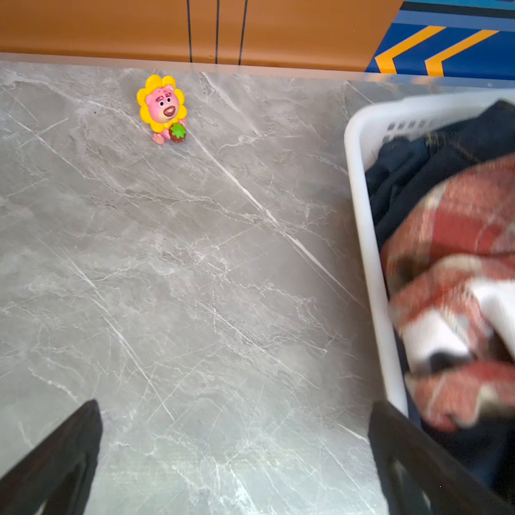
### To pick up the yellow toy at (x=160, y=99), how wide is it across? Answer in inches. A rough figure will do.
2in

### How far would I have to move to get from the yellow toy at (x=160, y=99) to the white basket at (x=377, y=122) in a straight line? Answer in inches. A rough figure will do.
9in

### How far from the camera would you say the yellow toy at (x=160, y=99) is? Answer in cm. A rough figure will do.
32cm

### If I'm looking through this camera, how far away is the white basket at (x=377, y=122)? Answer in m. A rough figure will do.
0.28m

